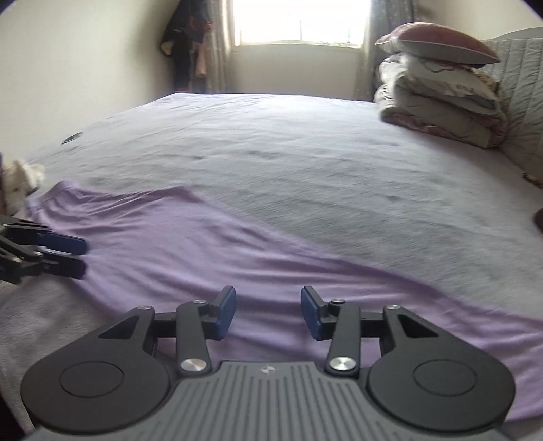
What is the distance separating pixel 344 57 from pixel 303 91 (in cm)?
58.8

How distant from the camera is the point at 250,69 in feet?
7.584

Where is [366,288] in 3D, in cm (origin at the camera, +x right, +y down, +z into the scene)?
(7.7, 4.6, 18.6)

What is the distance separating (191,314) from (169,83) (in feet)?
9.626

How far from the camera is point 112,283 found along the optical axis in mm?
189

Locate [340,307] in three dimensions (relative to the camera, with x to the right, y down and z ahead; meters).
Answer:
(0.028, 0.030, 0.092)

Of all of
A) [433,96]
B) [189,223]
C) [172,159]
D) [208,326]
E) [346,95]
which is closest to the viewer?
[208,326]

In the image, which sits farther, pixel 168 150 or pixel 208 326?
pixel 168 150

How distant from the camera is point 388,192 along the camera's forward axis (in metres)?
0.338

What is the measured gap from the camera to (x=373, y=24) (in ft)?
5.276

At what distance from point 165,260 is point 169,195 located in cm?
12.8

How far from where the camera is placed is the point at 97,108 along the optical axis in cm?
157.2

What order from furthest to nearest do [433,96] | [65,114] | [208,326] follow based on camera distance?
[65,114], [433,96], [208,326]

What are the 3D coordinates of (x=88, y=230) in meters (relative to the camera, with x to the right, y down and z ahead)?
(-0.221, 0.001, 0.255)

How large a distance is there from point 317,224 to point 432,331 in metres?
0.209

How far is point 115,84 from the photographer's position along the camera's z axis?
1.654m

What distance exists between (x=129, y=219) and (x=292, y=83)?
8.409 ft

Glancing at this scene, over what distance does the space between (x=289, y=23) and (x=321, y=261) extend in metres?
2.859

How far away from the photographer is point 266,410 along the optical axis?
42mm

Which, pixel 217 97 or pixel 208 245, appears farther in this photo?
pixel 217 97

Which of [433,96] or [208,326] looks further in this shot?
[433,96]

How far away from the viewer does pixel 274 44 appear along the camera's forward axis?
2.102m

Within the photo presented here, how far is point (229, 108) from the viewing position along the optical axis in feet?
3.267
